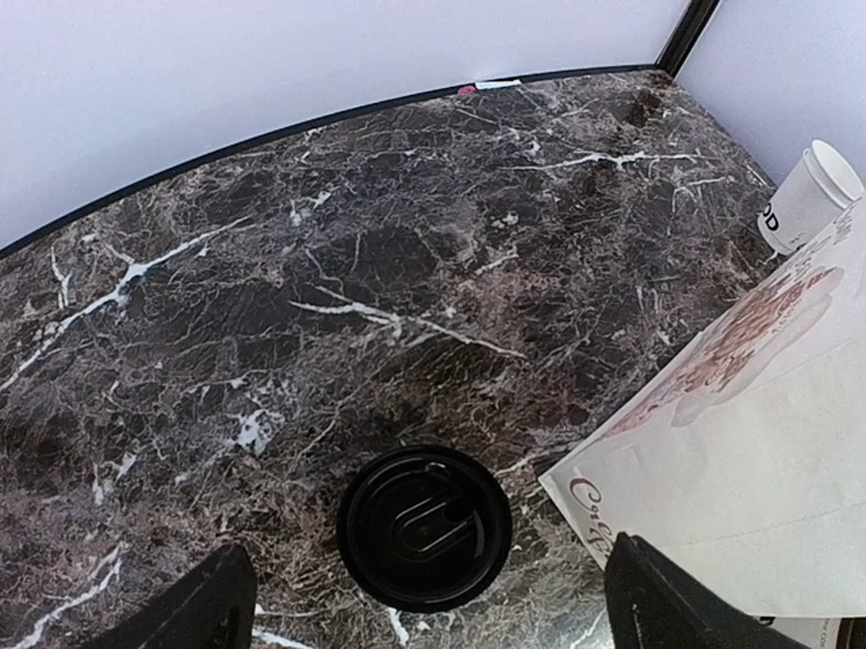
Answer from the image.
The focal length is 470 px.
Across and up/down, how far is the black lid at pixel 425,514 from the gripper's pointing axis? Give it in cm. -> 0.1 centimeters to the left; 10.3 centimeters down
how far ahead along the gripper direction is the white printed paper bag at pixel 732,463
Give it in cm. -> 4.6 centimeters
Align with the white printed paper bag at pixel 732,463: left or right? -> Right
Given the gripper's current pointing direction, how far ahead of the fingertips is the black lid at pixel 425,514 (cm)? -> 11.4 centimeters
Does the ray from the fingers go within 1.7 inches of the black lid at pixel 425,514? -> No
